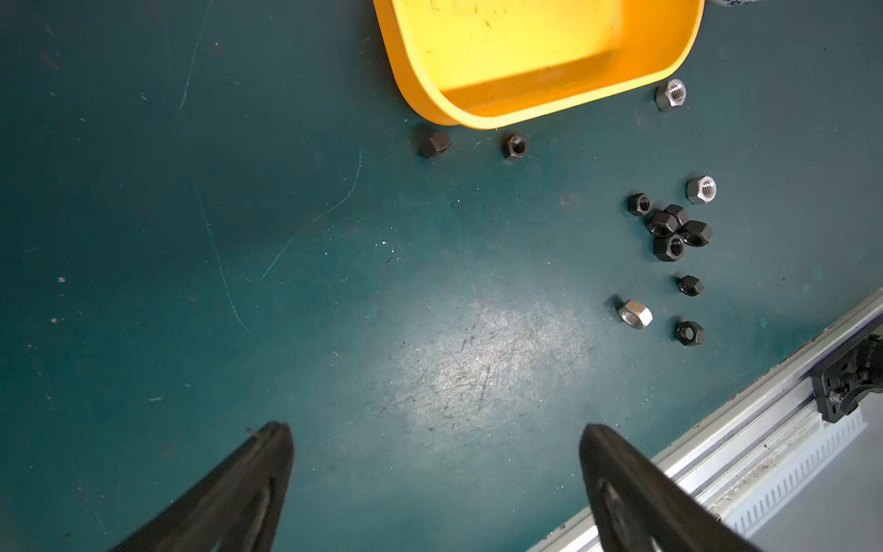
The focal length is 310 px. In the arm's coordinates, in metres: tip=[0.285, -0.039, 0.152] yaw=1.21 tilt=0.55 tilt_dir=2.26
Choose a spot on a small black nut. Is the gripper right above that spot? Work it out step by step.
Small black nut: at (433, 146)
Spot straight below the gripper: (382, 340)
Error right in the image ≈ 0.034 m
Error up in the image ≈ 0.130 m
Image right, in the arm's axes = (cos(yaw), sin(yaw)) = (cos(1.21), sin(1.21)) = (0.353, 0.936)
Image up, in the arm's axes = (-sin(yaw), cos(yaw)) = (-0.936, 0.353)
Move = error right * image right + error up * image up = 0.034 * (0.353, 0.936) + 0.130 * (-0.936, 0.353) = (-0.110, 0.078) m
Target = tip + move = (0.285, -0.039) + (-0.110, 0.078) = (0.175, 0.039) m
Distance to move = sqrt((-0.110)^2 + 0.078^2) = 0.135 m
Lined up (within 0.02 m)? 0.135 >= 0.02, so no
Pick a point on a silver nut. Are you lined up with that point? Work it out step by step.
Silver nut: at (636, 315)
Spot straight below the gripper: (382, 340)
Error right in the image ≈ 0.222 m
Error up in the image ≈ 0.010 m
Image right, in the arm's axes = (cos(yaw), sin(yaw)) = (cos(1.21), sin(1.21)) = (0.353, 0.936)
Image up, in the arm's axes = (-sin(yaw), cos(yaw)) = (-0.936, 0.353)
Move = error right * image right + error up * image up = 0.222 * (0.353, 0.936) + 0.010 * (-0.936, 0.353) = (0.069, 0.211) m
Target = tip + move = (0.285, -0.039) + (0.069, 0.211) = (0.354, 0.172) m
Distance to move = sqrt(0.069^2 + 0.211^2) = 0.222 m
Lined up (within 0.02 m)? 0.222 >= 0.02, so no
